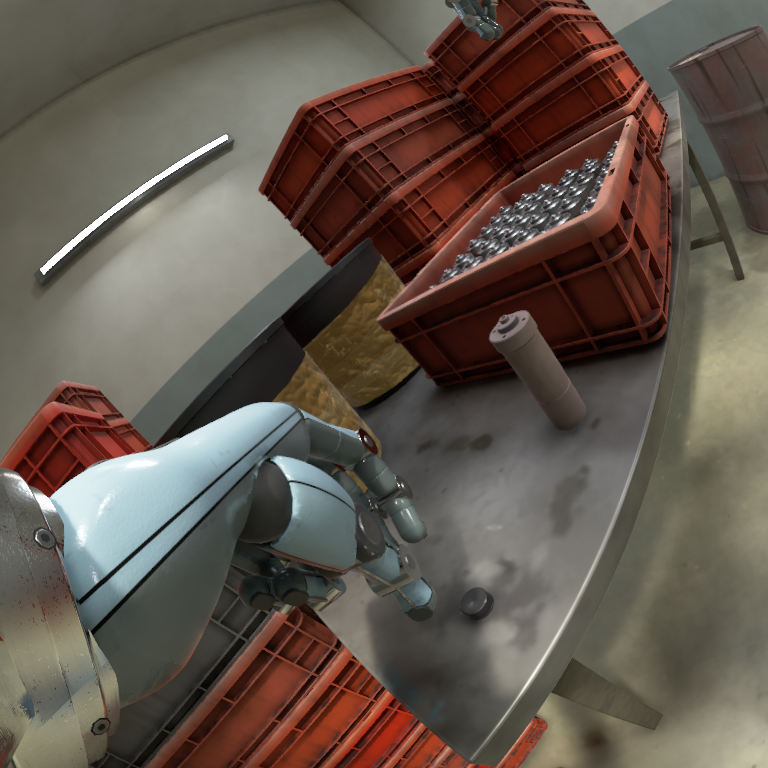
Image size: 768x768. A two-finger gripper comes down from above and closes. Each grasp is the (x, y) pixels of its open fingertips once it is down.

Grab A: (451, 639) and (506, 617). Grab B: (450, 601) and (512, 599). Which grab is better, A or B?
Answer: B

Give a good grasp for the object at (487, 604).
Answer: [[457, 630], [499, 578]]

